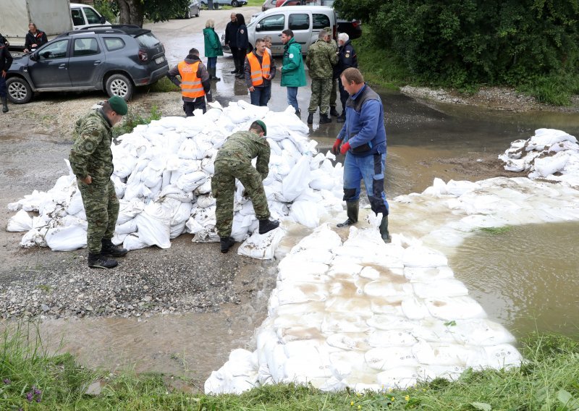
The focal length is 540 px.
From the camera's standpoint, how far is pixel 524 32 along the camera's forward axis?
12.1 metres

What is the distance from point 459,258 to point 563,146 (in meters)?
3.94

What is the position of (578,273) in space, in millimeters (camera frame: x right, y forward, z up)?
(2684, 4984, -628)

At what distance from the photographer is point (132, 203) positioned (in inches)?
244

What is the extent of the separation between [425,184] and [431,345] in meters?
3.99

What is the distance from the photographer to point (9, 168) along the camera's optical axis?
333 inches

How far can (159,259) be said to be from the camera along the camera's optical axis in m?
5.66

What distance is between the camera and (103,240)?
567 cm

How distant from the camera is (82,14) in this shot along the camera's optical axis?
16.9 meters

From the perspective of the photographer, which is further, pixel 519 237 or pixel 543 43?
pixel 543 43

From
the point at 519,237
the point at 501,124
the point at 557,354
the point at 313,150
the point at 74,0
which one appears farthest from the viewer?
the point at 74,0

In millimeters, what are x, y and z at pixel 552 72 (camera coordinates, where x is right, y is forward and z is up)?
(6097, 12445, 3078)

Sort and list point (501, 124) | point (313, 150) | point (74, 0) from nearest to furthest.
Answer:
point (313, 150)
point (501, 124)
point (74, 0)

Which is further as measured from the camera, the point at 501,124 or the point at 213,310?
the point at 501,124

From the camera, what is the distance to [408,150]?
9.02m

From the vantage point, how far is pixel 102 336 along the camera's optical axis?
4.52 meters

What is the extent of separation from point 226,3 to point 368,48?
23.1 metres

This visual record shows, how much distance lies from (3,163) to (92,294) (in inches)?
193

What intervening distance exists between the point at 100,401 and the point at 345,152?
318 cm

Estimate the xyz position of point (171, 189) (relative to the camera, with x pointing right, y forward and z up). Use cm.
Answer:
(-137, 620, 18)

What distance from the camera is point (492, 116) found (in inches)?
450

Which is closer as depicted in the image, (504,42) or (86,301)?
(86,301)

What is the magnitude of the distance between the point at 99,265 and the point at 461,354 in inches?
141
